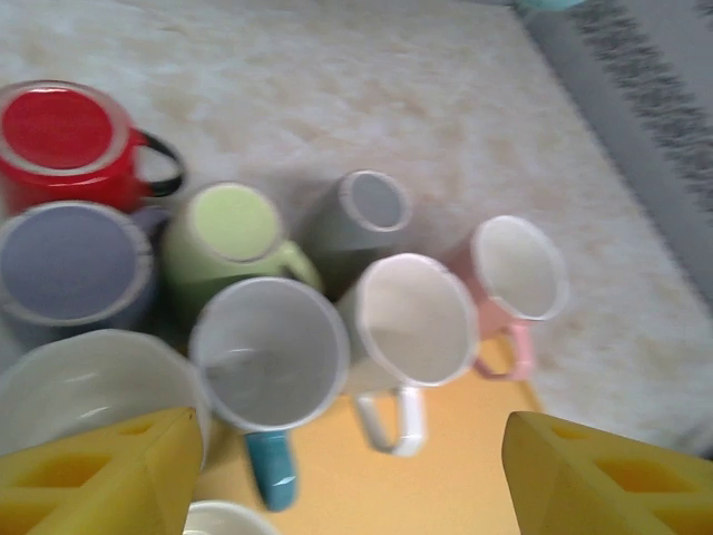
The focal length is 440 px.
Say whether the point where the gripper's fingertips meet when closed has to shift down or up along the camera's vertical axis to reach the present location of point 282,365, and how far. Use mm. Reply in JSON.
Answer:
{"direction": "down", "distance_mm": 31}

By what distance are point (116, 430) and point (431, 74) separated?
601 mm

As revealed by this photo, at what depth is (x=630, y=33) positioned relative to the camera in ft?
2.24

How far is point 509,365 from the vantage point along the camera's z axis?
416mm

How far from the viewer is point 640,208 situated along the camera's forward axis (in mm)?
647

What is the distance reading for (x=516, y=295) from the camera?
14.01 inches

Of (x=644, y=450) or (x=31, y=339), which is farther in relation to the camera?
(x=31, y=339)

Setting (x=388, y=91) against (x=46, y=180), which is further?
(x=388, y=91)

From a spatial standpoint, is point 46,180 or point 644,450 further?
point 46,180

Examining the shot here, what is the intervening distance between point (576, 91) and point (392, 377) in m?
0.75

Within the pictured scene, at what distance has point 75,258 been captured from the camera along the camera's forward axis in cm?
22.9

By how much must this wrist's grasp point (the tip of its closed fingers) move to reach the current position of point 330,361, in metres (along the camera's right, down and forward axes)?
(-0.012, 0.017, 0.157)

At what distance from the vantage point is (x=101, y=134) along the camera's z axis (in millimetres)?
265

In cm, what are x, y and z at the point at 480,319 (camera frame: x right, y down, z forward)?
(9.5, 3.5, 31.7)

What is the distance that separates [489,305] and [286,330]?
0.14 metres

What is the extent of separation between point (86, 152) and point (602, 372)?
0.51 metres

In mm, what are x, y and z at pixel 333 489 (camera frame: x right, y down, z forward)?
(-11, 154, 308)

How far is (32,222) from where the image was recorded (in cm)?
22.8

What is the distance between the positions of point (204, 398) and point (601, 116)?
0.80m

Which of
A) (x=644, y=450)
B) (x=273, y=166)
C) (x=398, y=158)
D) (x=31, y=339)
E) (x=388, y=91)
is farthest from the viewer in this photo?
(x=388, y=91)

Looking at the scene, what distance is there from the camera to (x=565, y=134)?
656 millimetres

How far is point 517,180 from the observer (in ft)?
1.83

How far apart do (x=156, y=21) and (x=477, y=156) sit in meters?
0.38

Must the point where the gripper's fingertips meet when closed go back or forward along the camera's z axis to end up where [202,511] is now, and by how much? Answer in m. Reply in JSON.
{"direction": "forward", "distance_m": 0.095}

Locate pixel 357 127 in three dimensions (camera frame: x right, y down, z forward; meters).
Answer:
(0.009, -0.158, 0.482)

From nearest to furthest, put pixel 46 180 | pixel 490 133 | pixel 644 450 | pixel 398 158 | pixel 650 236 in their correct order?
pixel 644 450, pixel 46 180, pixel 398 158, pixel 490 133, pixel 650 236

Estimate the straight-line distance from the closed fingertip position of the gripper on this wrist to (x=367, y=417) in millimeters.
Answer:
207
